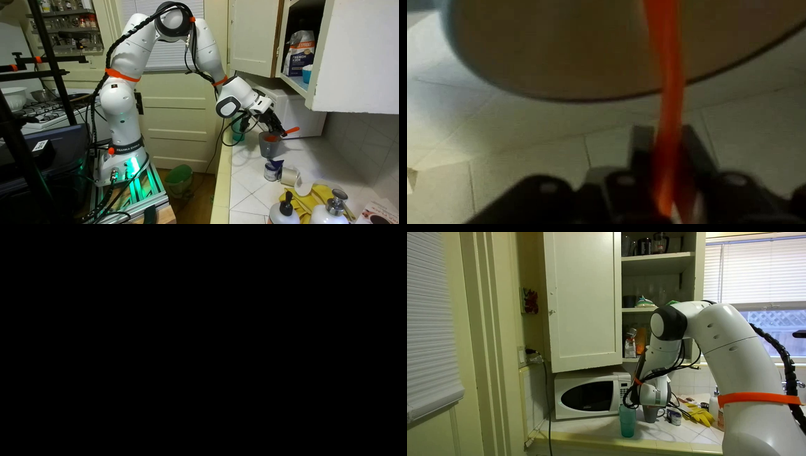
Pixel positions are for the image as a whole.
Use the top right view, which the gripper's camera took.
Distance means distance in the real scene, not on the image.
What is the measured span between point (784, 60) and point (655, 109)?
0.110 meters

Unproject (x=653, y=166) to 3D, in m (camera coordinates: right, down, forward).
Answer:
(0.013, 0.015, 0.141)

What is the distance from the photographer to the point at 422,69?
1.003 feet

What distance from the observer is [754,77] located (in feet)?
1.430

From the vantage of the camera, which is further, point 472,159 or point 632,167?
point 472,159

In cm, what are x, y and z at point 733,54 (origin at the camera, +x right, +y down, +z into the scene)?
(3.8, -1.7, 15.8)

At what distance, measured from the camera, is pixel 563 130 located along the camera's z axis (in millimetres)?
453

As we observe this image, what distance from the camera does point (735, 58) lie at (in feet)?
0.523

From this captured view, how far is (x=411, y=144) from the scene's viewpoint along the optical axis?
1.349 ft

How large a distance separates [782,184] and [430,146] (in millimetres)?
296

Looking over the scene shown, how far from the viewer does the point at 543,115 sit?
1.359 feet

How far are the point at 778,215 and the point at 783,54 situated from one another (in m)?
0.320

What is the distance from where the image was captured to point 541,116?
0.414 meters

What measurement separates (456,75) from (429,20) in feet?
0.227

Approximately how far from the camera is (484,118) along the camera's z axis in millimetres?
393

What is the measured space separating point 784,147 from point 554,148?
200mm

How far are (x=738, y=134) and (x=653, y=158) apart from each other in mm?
332

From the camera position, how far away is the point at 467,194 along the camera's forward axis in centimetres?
46.0

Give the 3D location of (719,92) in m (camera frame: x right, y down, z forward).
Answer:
(0.097, -0.017, 0.453)
